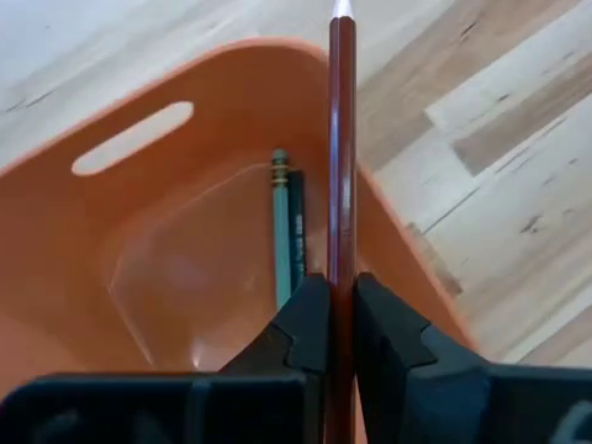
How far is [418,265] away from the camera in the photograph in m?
0.147

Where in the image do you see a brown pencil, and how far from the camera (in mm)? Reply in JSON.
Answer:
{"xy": [342, 148], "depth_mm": 93}

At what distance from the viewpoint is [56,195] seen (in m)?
0.146

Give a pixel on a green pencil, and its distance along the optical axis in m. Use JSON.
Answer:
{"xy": [279, 228], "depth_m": 0.190}

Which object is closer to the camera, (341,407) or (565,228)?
(341,407)

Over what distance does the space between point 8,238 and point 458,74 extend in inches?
8.36

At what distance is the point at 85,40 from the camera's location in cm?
20.4

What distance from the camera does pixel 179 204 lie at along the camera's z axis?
0.193 meters

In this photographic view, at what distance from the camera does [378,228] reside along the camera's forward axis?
165mm

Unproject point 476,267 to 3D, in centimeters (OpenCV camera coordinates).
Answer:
(9.0, 2.2, 19.5)

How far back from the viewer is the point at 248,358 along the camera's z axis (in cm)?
6.2

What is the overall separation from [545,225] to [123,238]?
20.8 cm

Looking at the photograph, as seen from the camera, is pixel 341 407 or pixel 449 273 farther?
pixel 449 273

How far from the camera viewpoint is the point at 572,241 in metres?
0.198

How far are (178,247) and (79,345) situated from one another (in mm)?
58

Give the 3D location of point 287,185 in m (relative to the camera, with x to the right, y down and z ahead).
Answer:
(-0.004, -0.017, 0.193)

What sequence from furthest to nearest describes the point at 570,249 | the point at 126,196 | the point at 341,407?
the point at 570,249
the point at 126,196
the point at 341,407

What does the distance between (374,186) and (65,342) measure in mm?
137

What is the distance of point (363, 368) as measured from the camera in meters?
0.078

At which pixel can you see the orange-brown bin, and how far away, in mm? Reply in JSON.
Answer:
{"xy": [57, 234], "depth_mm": 160}
